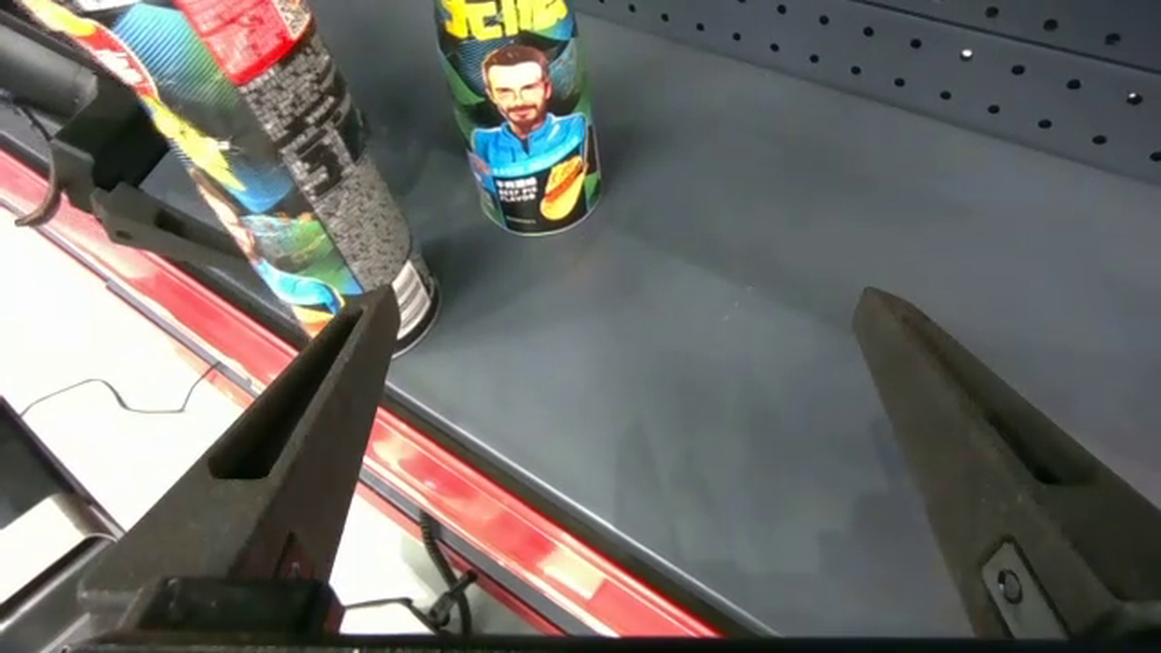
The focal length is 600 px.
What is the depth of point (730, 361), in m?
0.243
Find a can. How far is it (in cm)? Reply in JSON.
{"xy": [510, 51], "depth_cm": 22.8}
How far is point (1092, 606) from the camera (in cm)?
6.1
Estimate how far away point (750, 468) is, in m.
0.218
